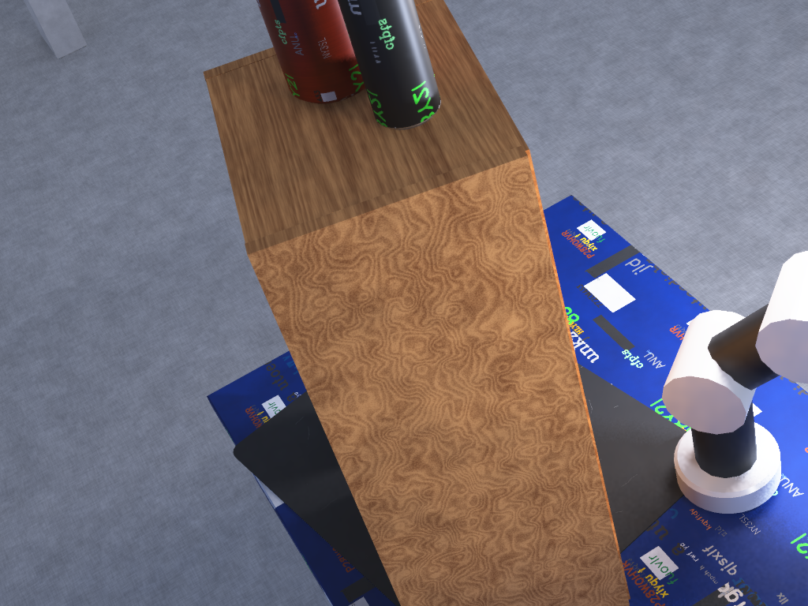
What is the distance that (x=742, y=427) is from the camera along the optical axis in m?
1.314

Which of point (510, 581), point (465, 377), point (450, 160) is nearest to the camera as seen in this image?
point (450, 160)

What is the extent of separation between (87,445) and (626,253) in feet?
4.759

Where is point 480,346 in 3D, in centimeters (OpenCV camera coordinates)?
(6.1, 3.5, 104.2)

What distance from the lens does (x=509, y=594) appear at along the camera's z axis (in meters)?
1.260

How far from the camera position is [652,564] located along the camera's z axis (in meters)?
1.351

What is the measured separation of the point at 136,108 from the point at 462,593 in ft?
8.835

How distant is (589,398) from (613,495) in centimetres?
14.8

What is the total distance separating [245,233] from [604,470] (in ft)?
2.137

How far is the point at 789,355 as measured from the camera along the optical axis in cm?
117.0

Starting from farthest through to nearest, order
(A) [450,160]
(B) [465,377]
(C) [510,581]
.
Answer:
(C) [510,581] > (B) [465,377] > (A) [450,160]

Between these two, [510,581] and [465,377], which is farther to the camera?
[510,581]

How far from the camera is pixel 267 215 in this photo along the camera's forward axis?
0.959 metres

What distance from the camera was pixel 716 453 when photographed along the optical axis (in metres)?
1.338

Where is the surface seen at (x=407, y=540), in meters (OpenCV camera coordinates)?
(0.003, 0.215, 1.173)

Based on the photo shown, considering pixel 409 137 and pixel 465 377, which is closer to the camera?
pixel 409 137

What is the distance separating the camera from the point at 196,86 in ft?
12.067

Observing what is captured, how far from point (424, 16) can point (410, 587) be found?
0.523 meters

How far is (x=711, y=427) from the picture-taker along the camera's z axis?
128.9 centimetres

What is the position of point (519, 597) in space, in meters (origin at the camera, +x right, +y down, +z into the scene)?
(0.113, 0.288, 1.268)

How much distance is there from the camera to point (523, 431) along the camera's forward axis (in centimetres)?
111.7

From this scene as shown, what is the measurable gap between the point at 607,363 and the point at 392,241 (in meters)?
0.676
